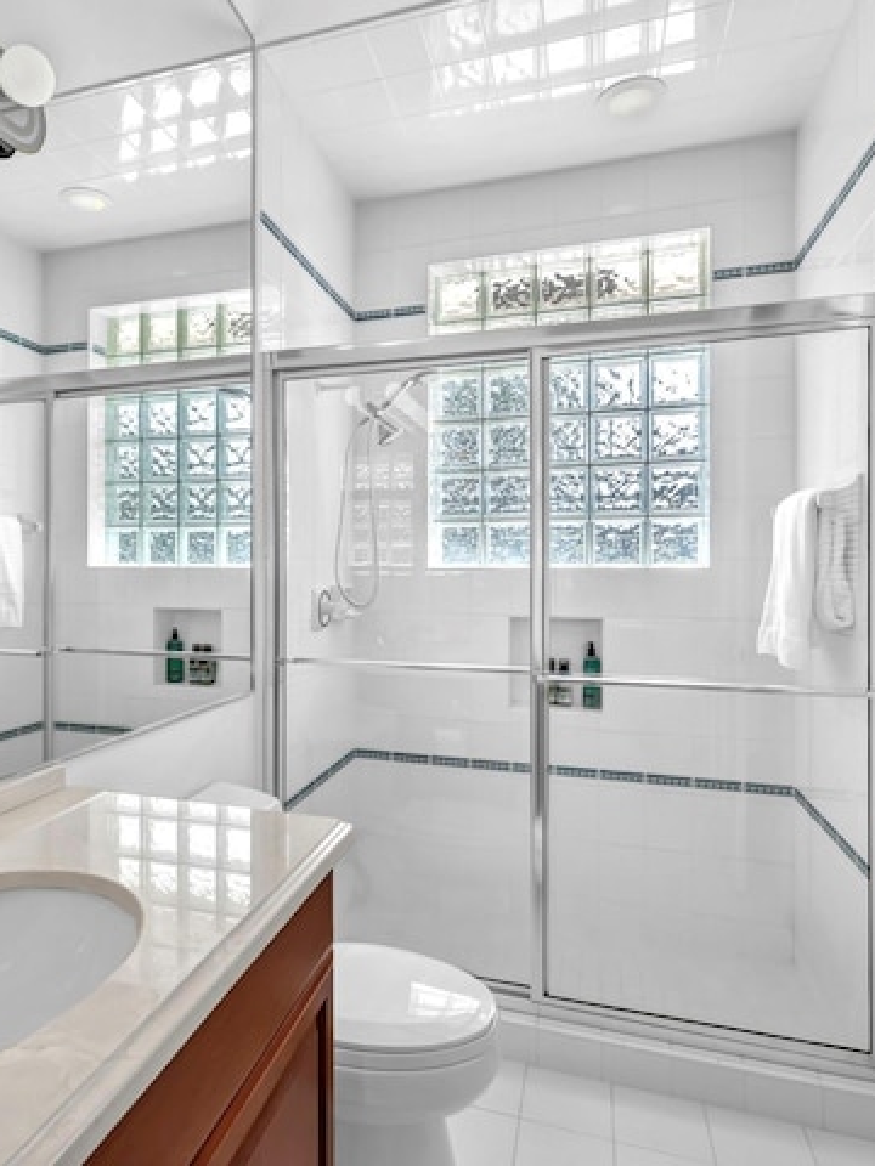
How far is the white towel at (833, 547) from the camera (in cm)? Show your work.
Edge pixels: (837, 487), (835, 632)
Actual span ≈ 34.5 cm
Apparent span = sqrt((837 - 835)^2 + (632 - 487)^2) = 145 px
Focal length ≈ 790 px
Depth = focal length * actual span / apparent span = 790 * 34.5 / 145 = 188.0 cm
